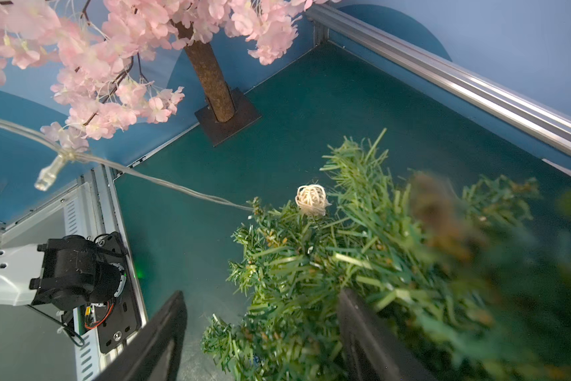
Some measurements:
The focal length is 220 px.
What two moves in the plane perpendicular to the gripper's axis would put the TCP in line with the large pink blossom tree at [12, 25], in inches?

9.3 in left and 4.6 in up

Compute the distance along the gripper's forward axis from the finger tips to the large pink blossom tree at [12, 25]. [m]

0.188 m

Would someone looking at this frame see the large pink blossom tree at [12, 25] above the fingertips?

yes

